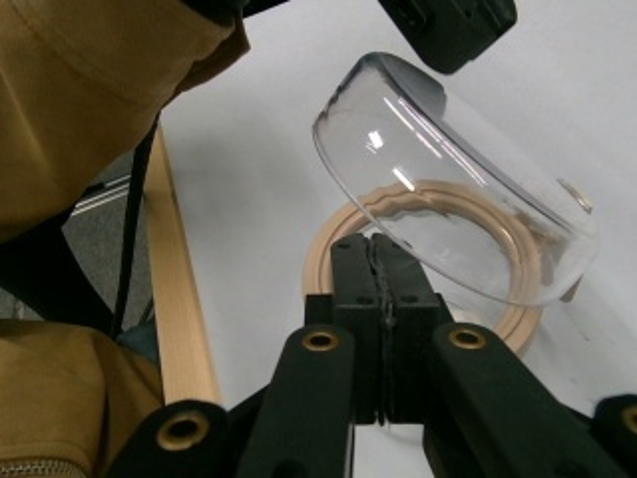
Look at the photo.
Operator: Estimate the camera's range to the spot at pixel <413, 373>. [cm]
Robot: 7.5 cm or so.
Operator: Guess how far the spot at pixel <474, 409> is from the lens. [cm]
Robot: About 5.3 cm.
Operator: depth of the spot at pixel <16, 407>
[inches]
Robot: About 8.5 in from the camera.
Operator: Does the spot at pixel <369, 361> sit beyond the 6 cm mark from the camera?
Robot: Yes
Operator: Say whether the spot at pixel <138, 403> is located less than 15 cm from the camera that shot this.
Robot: No
